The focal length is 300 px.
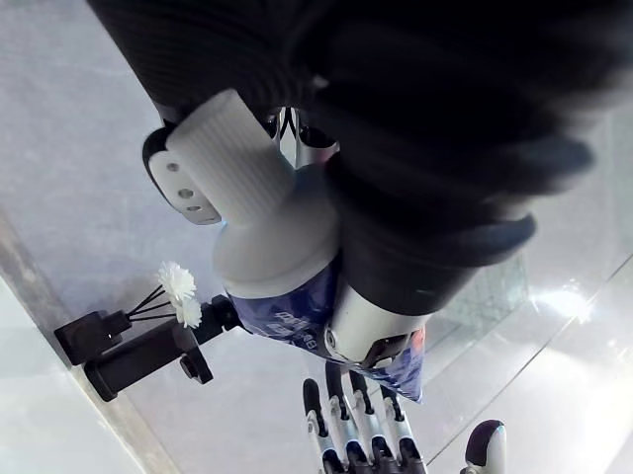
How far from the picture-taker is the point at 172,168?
0.247 feet

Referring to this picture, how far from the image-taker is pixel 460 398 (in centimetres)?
77.8

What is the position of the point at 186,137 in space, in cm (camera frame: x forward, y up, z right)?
(6.6, 2.3, -3.0)

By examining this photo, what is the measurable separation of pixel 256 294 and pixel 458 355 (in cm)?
80.5

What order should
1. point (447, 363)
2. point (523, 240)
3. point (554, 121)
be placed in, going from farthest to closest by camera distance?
point (447, 363) → point (523, 240) → point (554, 121)

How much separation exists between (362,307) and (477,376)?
0.882 m

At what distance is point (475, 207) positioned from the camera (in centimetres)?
6.0

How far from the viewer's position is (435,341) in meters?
0.704

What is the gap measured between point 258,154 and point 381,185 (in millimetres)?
30

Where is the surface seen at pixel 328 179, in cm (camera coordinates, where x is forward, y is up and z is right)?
(7.2, 1.6, 0.1)

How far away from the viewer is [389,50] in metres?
0.046

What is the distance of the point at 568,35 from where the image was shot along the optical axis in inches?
1.48

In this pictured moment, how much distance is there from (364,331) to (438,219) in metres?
0.045

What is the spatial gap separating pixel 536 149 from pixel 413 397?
129 mm

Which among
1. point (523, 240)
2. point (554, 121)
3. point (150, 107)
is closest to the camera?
point (554, 121)

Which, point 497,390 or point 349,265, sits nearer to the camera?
point 349,265

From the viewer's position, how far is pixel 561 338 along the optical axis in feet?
2.898

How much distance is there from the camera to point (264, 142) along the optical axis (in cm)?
7.1

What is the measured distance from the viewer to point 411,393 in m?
0.139

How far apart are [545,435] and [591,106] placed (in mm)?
1102

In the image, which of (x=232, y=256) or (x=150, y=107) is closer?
(x=232, y=256)

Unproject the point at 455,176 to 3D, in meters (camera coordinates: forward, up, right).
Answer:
(0.055, 0.013, 0.024)

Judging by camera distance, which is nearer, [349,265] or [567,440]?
[349,265]
